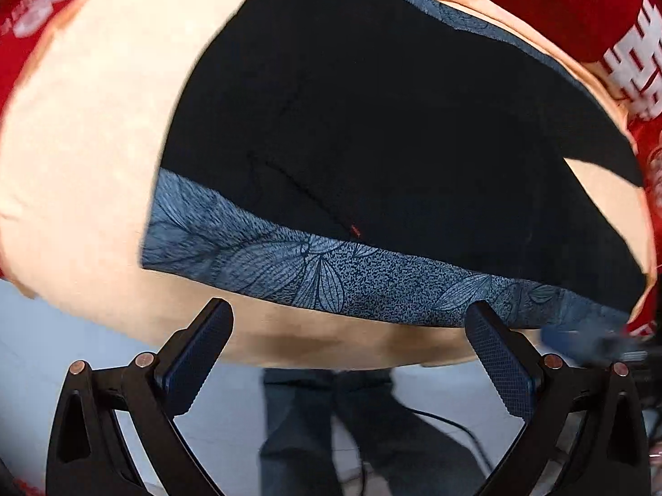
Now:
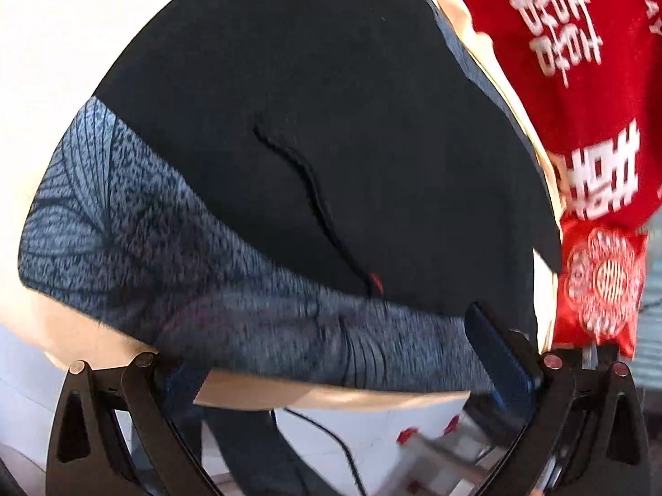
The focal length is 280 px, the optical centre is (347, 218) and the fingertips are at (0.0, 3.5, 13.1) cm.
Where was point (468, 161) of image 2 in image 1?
[477, 102]
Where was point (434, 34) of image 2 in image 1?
[404, 9]
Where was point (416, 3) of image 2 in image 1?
out of view
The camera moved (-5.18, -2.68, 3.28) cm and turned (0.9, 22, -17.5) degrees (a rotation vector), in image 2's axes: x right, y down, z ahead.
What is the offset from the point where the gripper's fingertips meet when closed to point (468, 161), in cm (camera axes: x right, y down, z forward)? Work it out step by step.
Same point in image 1: (477, 102)
Lens distortion: too large to triangulate
Depth ≈ 22.4 cm
Right of the camera ≈ 10.6 cm
Down from the camera ≈ -4.9 cm
From the fingertips = (right, down, depth) - fingertips = (10.6, -4.9, 22.4) - (0.0, 3.5, 13.1) = (10.6, -8.4, 9.3) cm
Would closing now pinch that exact spot? no
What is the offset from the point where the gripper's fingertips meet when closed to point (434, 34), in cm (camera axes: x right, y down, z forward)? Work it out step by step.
Same point in image 1: (404, 9)
Lens distortion: too large to triangulate
Depth ≈ 20.4 cm
Right of the camera ≈ 7.9 cm
Down from the camera ≈ -16.6 cm
From the fingertips = (right, down, depth) - fingertips = (7.9, -16.6, 20.4) - (0.0, 3.5, 13.1) = (7.9, -20.1, 7.3) cm
Would closing now pinch that exact spot? no
